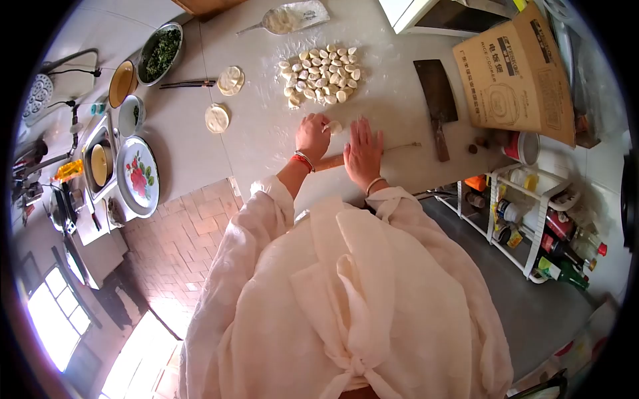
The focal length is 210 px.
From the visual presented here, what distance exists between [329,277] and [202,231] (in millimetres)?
1568

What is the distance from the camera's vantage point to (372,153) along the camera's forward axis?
0.49 metres

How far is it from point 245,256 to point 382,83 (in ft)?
1.66

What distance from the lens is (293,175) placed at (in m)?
0.41

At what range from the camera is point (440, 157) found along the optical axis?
1.679 ft

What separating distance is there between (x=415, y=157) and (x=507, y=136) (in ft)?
1.17

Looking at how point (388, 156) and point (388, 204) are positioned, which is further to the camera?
point (388, 156)

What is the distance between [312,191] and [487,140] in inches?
22.79

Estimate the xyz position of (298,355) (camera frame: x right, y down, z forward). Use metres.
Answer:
(-0.024, 0.140, 0.145)

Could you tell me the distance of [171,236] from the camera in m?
1.48

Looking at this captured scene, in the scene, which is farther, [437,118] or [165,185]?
[165,185]

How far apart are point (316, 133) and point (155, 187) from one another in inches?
24.16

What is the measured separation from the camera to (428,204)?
1.24m

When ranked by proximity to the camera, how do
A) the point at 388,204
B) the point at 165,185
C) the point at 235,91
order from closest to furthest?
the point at 388,204 → the point at 235,91 → the point at 165,185

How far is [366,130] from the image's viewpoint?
1.563 ft

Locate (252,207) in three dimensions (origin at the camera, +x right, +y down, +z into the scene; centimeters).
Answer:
(-12.7, 1.1, 34.2)

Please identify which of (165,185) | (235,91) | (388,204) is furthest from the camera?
(165,185)

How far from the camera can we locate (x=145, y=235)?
1488mm

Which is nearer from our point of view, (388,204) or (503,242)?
(388,204)

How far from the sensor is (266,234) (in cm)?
32.9

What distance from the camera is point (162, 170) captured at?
524 millimetres

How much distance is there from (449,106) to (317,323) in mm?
606

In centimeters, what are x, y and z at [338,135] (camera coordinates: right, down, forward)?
(3.2, -16.6, 50.7)
